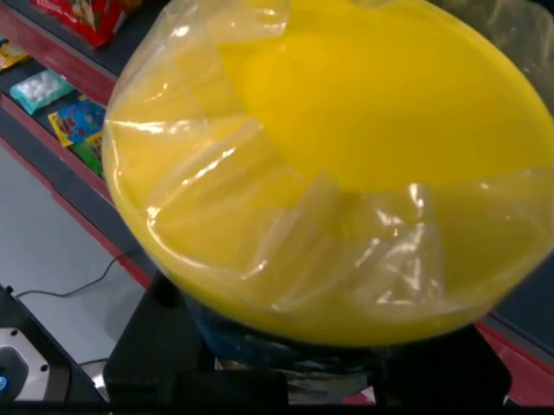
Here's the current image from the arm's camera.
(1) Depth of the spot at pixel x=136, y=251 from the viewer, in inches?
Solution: 46.8in
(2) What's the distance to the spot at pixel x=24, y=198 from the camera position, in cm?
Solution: 139.4cm
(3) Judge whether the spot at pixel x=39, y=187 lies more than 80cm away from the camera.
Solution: Yep
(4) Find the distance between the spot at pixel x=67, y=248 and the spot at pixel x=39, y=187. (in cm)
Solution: 30.6cm
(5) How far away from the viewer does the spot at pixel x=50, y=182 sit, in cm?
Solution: 131.7cm
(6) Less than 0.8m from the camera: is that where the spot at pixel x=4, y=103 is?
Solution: Nope
